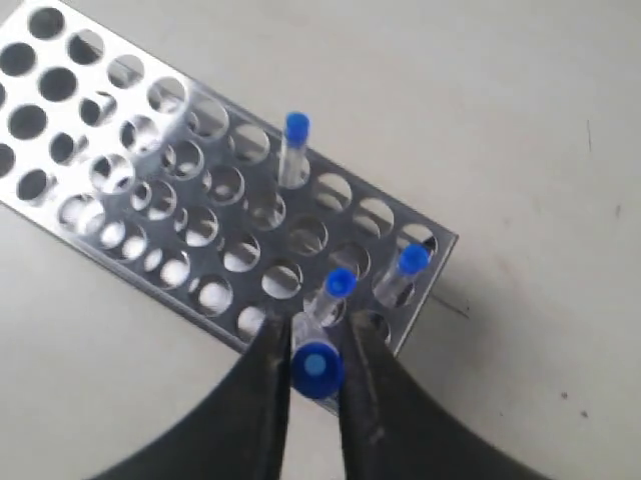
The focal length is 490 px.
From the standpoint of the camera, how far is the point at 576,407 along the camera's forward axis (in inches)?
12.91

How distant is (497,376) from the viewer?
330 millimetres

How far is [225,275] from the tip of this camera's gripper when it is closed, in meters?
0.138

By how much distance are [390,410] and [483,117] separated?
33.4 cm

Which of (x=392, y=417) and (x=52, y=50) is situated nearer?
(x=392, y=417)

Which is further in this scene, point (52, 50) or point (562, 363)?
point (562, 363)

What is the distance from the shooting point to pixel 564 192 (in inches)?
14.28

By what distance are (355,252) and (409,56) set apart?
193 mm

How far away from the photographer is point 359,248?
0.260m

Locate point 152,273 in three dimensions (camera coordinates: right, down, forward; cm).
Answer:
(-8.4, 2.7, 25.0)

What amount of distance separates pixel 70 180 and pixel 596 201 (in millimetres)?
347

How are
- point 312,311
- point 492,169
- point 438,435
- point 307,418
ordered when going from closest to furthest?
point 438,435 → point 312,311 → point 307,418 → point 492,169

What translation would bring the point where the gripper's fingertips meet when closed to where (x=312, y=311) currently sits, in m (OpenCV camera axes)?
(-0.003, 0.015, 0.130)

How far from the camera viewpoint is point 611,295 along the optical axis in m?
0.347

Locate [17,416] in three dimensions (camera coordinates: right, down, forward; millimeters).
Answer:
(-187, 123, 309)

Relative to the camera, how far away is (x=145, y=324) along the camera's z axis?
0.327 meters

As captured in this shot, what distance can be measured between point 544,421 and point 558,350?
4.7 cm

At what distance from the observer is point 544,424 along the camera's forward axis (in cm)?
32.4

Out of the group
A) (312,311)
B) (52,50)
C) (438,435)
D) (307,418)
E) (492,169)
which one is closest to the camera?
(438,435)

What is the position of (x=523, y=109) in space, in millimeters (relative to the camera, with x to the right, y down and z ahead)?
(154, -83, 376)

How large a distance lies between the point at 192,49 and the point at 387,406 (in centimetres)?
34.9

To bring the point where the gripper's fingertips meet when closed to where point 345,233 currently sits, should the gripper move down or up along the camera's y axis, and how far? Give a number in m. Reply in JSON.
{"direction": "up", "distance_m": 0.025}

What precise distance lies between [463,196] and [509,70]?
0.358ft

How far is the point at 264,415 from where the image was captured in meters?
0.075

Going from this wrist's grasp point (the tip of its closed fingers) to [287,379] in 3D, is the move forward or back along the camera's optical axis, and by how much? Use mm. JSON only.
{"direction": "back", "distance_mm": 19}

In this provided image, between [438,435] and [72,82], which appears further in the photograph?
[72,82]

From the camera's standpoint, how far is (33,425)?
1.013 feet
